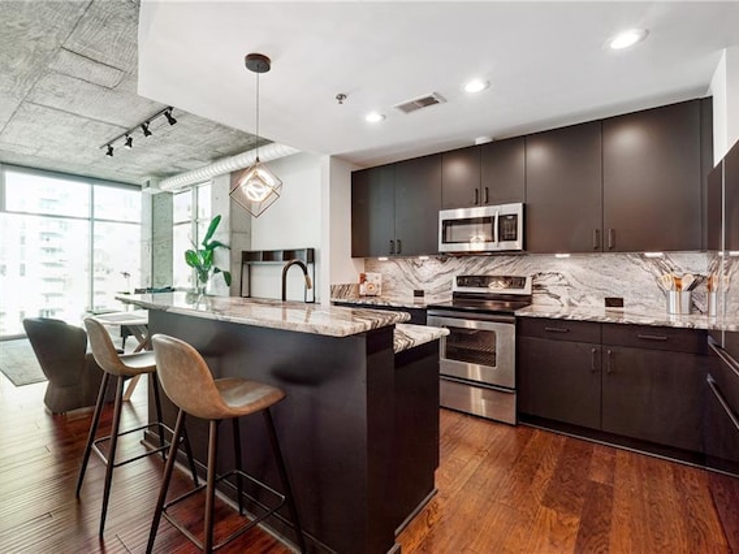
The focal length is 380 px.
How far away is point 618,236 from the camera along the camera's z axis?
299 cm

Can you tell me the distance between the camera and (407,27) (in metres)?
1.98

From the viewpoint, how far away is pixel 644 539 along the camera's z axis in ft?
6.09

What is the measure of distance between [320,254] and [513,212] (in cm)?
217

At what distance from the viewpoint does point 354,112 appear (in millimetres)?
3050

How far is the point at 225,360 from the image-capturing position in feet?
6.89

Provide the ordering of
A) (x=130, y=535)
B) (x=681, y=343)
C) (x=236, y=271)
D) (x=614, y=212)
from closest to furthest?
(x=130, y=535)
(x=681, y=343)
(x=614, y=212)
(x=236, y=271)

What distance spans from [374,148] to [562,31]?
2224mm

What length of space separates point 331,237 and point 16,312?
6.02 metres

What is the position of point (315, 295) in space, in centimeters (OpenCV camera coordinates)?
(-68, 23, 468)

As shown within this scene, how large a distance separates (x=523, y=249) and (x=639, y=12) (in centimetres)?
183

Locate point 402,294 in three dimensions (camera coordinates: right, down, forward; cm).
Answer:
(39, 21, 458)

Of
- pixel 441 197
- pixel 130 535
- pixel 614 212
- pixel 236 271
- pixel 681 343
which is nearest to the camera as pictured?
pixel 130 535

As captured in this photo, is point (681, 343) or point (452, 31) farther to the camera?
point (681, 343)

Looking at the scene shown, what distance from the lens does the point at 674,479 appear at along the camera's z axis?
2.39 meters

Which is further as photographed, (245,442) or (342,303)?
(342,303)

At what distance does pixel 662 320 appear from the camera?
263cm

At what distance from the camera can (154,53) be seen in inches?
85.2

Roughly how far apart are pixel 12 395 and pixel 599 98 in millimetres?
5784

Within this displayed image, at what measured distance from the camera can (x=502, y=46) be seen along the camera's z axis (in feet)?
7.02

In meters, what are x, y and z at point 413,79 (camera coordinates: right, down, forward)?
(0.29, -1.31, 2.53)

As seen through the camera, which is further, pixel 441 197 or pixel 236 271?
pixel 236 271

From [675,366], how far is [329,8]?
2960 millimetres
